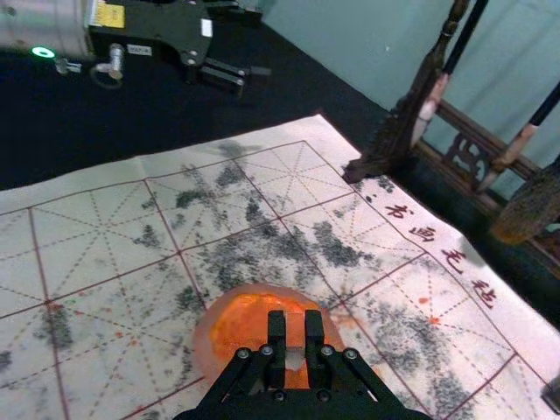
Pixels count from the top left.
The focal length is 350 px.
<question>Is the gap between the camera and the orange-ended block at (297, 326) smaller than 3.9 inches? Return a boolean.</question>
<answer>False</answer>
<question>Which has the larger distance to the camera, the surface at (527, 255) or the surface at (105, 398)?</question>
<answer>The surface at (527, 255) lies farther out.</answer>
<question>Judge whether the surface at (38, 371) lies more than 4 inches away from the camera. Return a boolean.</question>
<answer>True</answer>
